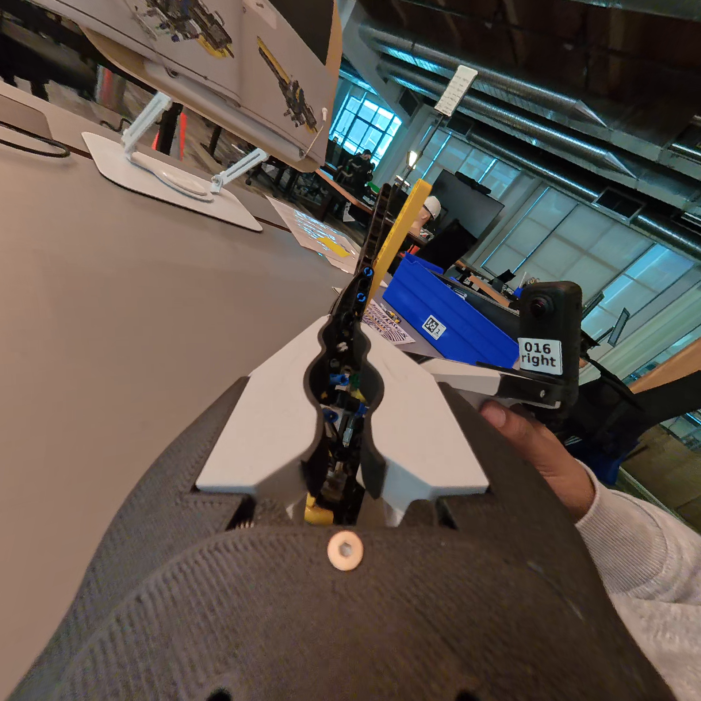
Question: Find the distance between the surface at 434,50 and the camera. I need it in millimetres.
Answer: Its depth is about 4653 mm.

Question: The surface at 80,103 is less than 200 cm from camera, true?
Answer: No.

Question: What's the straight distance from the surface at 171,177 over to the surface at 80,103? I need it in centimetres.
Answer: About 356.9 cm, straight-line.

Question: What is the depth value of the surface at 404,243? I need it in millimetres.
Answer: Approximately 2879 mm.

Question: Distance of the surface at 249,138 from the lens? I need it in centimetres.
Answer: The depth is 39.3 cm.

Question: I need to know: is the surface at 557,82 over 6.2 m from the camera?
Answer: No.

